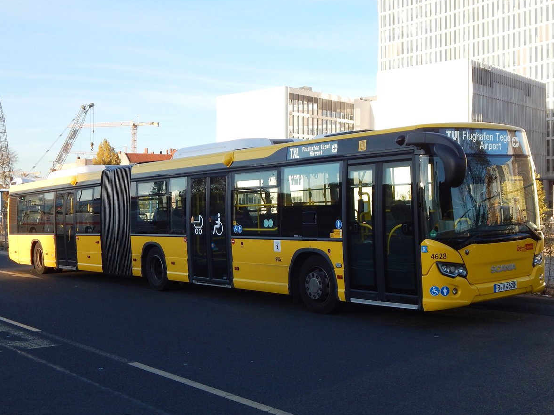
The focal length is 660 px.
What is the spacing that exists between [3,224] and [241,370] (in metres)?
35.6

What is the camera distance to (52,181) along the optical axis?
19000mm

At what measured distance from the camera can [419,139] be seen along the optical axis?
8805 mm

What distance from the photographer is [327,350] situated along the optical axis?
800 cm

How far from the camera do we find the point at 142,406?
19.3 ft

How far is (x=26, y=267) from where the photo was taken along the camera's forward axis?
2247cm

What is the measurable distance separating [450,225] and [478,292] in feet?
3.19

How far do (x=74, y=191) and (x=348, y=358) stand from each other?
12241 millimetres

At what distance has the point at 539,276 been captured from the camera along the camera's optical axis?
9633 mm

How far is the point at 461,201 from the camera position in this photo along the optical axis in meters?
8.91

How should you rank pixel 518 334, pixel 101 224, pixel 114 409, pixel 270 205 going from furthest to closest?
pixel 101 224 > pixel 270 205 > pixel 518 334 > pixel 114 409

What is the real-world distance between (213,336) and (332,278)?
2.25 m

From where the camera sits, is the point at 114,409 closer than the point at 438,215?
Yes

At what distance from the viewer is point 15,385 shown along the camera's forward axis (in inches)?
262

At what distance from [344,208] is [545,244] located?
4.23 meters

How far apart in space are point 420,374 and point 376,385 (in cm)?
63

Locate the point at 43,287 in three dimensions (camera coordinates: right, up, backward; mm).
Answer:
(-5578, -1906, -15712)

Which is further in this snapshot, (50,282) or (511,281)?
(50,282)

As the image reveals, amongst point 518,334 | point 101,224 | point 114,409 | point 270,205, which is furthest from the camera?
point 101,224

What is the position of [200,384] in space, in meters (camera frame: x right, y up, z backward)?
(-0.77, -1.76, -6.57)

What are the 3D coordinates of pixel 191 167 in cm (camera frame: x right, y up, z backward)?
(-178, 84, -1372)

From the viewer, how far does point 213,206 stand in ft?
42.4

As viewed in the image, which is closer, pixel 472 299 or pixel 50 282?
pixel 472 299
